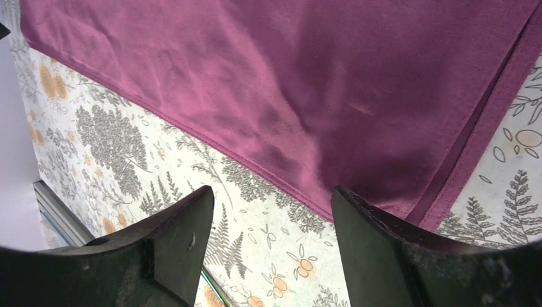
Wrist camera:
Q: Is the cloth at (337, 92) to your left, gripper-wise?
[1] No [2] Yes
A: 1
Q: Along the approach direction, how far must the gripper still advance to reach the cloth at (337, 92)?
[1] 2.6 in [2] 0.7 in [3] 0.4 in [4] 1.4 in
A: 4
